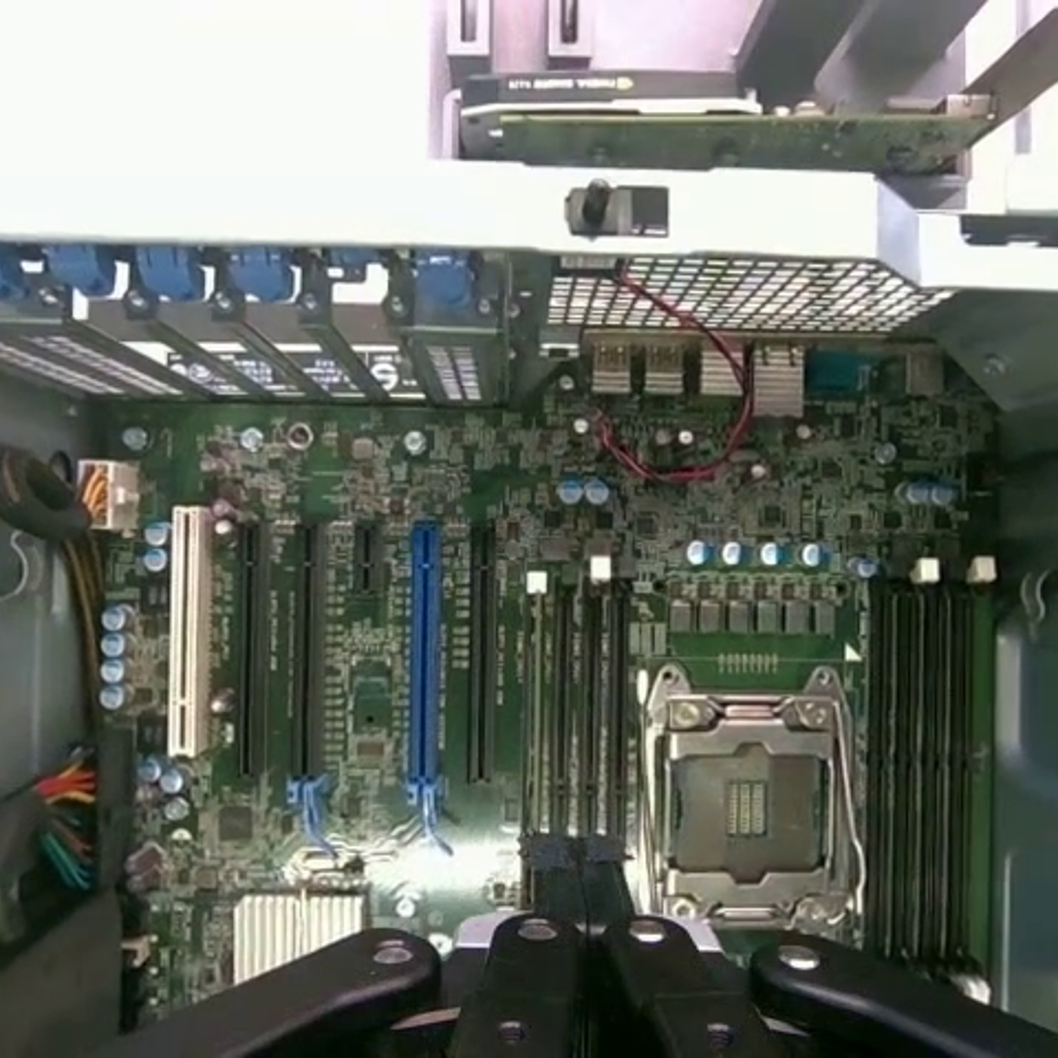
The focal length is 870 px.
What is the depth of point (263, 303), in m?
0.206
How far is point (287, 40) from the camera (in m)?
0.322
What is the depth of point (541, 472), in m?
0.317
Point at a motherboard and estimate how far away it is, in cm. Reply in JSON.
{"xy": [415, 640], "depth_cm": 30.8}
